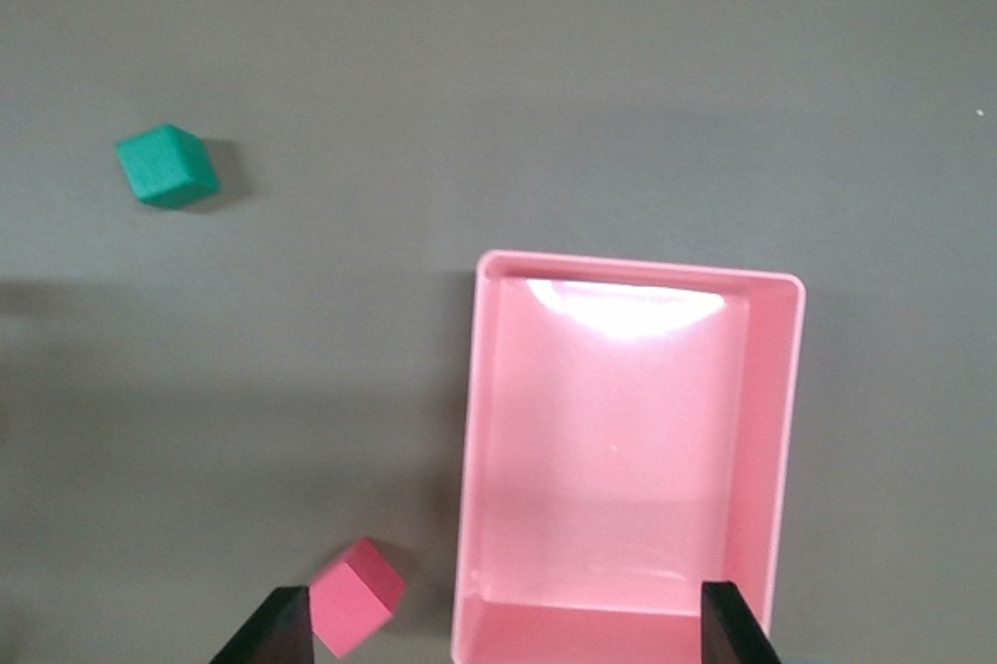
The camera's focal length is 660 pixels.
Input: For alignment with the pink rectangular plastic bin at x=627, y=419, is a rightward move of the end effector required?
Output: Yes.
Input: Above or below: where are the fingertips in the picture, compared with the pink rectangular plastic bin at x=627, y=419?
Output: Below.
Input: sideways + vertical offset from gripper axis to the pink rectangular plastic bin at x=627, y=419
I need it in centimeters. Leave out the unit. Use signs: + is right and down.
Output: 8.3, 4.6
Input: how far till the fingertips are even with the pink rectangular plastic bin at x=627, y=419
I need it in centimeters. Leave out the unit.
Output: 41.8
